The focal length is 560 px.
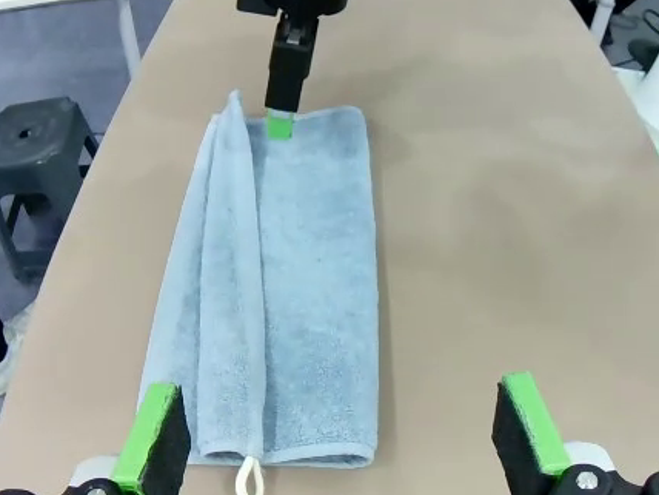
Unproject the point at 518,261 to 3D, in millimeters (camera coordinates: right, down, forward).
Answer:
(158, 12, 449)

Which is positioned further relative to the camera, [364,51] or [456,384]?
[364,51]

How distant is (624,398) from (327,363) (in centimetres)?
22.6

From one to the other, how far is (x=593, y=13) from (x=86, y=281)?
213.9cm

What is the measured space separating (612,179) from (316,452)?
15.69 inches

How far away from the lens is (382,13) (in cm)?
70.6

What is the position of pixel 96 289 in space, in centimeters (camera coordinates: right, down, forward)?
(-18.8, 3.4, 42.3)

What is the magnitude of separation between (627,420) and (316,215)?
0.301 meters

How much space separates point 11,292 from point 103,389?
1346mm

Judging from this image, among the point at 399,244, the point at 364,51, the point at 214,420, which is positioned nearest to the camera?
the point at 214,420

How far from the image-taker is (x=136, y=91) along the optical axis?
589 mm

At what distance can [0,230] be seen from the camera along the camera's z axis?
131.9cm

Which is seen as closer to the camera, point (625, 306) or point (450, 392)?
point (450, 392)

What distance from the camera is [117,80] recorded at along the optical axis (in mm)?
2109

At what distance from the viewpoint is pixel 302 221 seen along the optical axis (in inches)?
18.41

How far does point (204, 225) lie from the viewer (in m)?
0.466

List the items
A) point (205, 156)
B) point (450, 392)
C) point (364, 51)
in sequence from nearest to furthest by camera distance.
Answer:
point (450, 392), point (205, 156), point (364, 51)

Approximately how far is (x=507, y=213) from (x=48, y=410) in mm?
411

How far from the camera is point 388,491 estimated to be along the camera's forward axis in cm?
33.2

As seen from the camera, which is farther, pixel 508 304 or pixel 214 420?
pixel 508 304

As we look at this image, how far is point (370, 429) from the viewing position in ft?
1.129

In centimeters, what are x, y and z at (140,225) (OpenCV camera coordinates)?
(-16.4, -1.8, 46.6)

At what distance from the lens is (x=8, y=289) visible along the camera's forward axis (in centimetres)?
147.1
